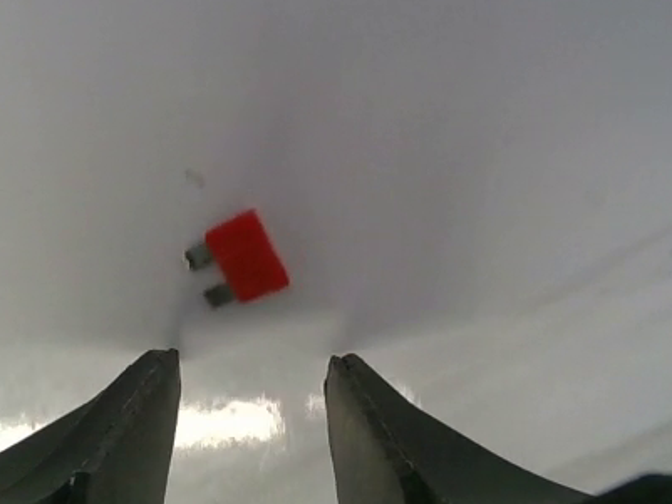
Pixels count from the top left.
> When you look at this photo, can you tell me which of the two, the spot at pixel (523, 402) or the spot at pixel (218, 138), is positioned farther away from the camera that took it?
spot at pixel (523, 402)
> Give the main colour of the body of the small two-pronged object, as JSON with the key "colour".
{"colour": "red"}
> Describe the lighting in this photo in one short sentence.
The lighting is uneven, with a greyish shadowed area across the top and a bright glare near the bottom left.
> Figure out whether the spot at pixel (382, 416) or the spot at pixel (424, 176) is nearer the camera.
spot at pixel (382, 416)
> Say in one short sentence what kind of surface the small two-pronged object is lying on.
It is lying on a pale, smooth, slightly shiny surface.
